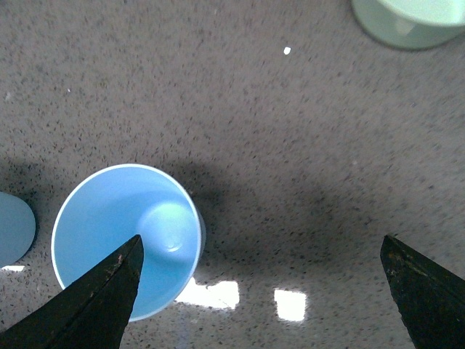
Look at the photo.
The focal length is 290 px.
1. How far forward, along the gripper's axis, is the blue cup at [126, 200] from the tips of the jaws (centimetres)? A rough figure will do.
8
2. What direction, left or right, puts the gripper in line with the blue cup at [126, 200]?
left
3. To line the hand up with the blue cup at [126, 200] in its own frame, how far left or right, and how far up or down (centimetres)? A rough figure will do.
8 to the left and 4 down
